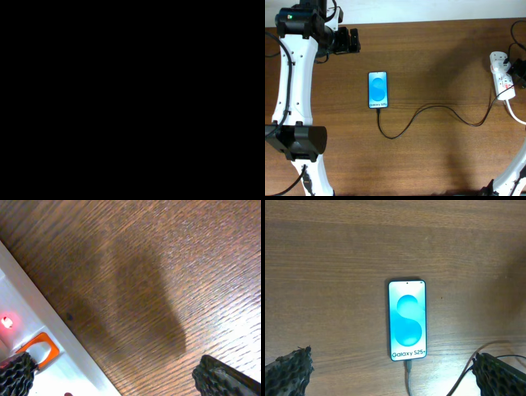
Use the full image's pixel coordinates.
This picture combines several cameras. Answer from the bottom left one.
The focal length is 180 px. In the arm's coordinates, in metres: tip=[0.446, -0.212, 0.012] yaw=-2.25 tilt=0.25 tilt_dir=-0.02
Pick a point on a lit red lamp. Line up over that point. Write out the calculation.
Lit red lamp: pixel (7, 322)
Going straight down, the gripper lands at: (120, 344)
Gap right in the image ≈ -0.057 m
Gap up in the image ≈ 0.022 m
Image right, in the arm's axes = (cos(yaw), sin(yaw)) = (cos(-2.25), sin(-2.25)) = (-0.628, -0.778)
Image up, in the arm's axes = (-sin(yaw), cos(yaw)) = (0.778, -0.628)
Move = gap right × image right + gap up × image up = -0.057 × (-0.628, -0.778) + 0.022 × (0.778, -0.628) = (0.053, 0.031) m
Target = tip + move = (0.446, -0.212) + (0.053, 0.031) = (0.499, -0.181) m
Distance to move = √(0.053² + 0.031²) = 0.061 m
Lined up already (within 0.02 m)? 0.061 ≥ 0.02, so no
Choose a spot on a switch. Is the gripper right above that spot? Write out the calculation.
Switch: pixel (41, 350)
Going straight down, the gripper lands at: (120, 344)
Gap right in the image ≈ -0.040 m
Gap up in the image ≈ 0.006 m (as if seen from straight overhead; perspective puts the point's pixel below the landing spot)
Image right, in the arm's axes = (cos(yaw), sin(yaw)) = (cos(-2.25), sin(-2.25)) = (-0.628, -0.778)
Image up, in the arm's axes = (-sin(yaw), cos(yaw)) = (0.778, -0.628)
Move = gap right × image right + gap up × image up = -0.040 × (-0.628, -0.778) + 0.006 × (0.778, -0.628) = (0.030, 0.027) m
Target = tip + move = (0.446, -0.212) + (0.030, 0.027) = (0.476, -0.185) m
Distance to move = √(0.030² + 0.027²) = 0.040 m
Lined up (within 0.02 m)? 0.040 ≥ 0.02, so no
